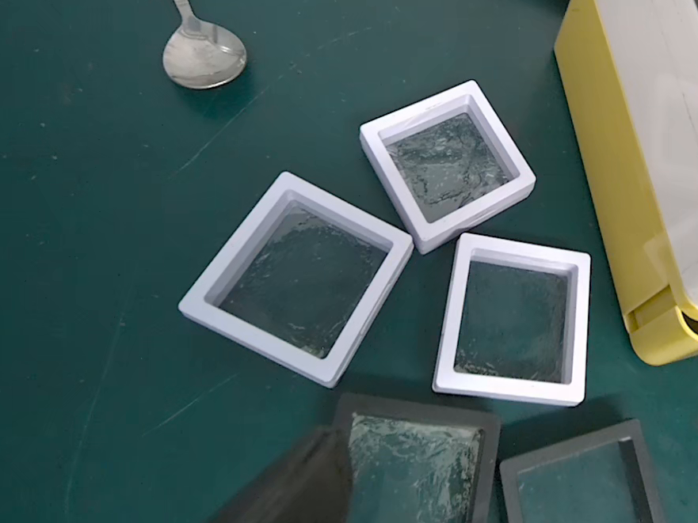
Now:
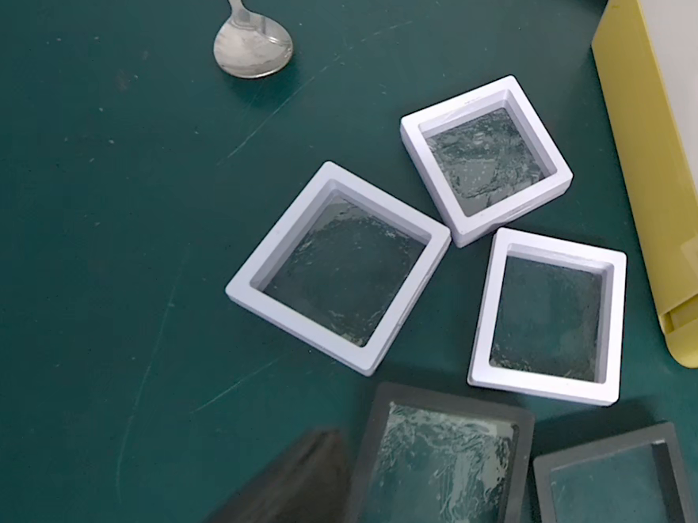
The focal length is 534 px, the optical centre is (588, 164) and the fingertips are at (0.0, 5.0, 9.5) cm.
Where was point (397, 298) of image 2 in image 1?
[358, 308]
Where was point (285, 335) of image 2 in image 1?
[243, 350]
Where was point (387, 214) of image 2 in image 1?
[347, 223]
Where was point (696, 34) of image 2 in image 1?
[651, 36]
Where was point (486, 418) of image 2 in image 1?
[452, 425]
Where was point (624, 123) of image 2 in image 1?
[586, 124]
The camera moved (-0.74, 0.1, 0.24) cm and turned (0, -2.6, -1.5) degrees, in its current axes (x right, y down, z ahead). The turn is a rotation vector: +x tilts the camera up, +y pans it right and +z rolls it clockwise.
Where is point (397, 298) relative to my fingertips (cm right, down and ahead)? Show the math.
In image 1: (358, 308)
Lens distortion: small
Without the rotation = (358, 308) rotated by (0, 2.6, 1.5) degrees = (383, 300)
Disparity in x = 383 - 397 = -14 px
Pixels from centre = 383 - 588 = -205 px
Depth = (focal length · move right - pixels from centre · move ahead) / disparity = (534 · (-0.74) - (-205) · 0.24) / (-14) = (-395.16 - (-49.2)) / (-14) = -345.96 / (-14) = 24.7 cm
Right of the camera ≈ -8.8 cm
Down from the camera ≈ 5.8 cm
Offset = (right, down, depth) - fingertips = (-8.8, 5.8, 24.7) - (0.0, 5.0, 9.5) = (-8.8, 0.8, 15.2) cm
Between the fingers? no
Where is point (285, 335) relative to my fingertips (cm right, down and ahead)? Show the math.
In image 1: (243, 350)
Lens distortion: small
Without the rotation = (243, 350) rotated by (0, 2.6, 1.5) degrees = (272, 336)
Disparity in x = 272 - 285 = -13 px
Pixels from centre = 272 - 588 = -316 px
Depth = (focal length · move right - pixels from centre · move ahead) / disparity = (534 · (-0.74) - (-316) · 0.24) / (-13) = (-395.16 - (-75.84)) / (-13) = -319.32 / (-13) = 24.6 cm
Right of the camera ≈ -14.0 cm
Down from the camera ≈ 7.4 cm
Offset = (right, down, depth) - fingertips = (-14.0, 7.4, 24.6) - (0.0, 5.0, 9.5) = (-14.0, 2.4, 15.1) cm
Between the fingers? no
